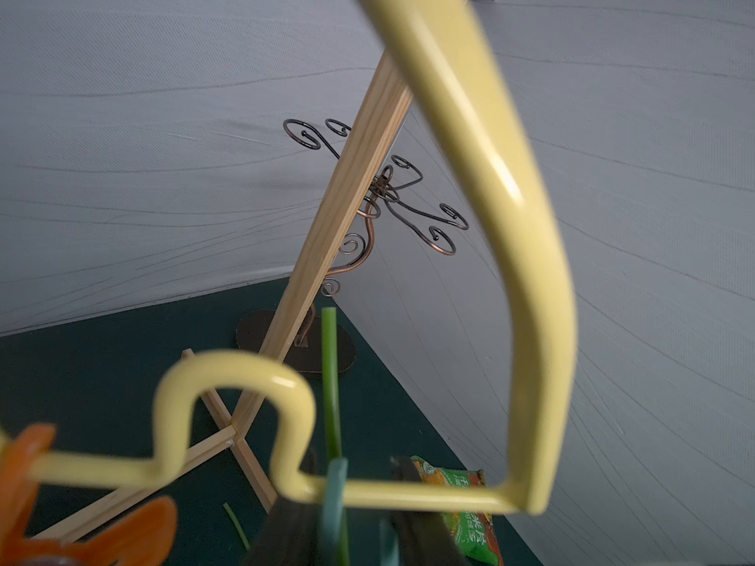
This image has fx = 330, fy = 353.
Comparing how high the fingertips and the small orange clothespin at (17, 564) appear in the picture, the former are higher.
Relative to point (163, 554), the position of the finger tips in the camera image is higher.
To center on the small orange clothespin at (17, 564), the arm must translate left.
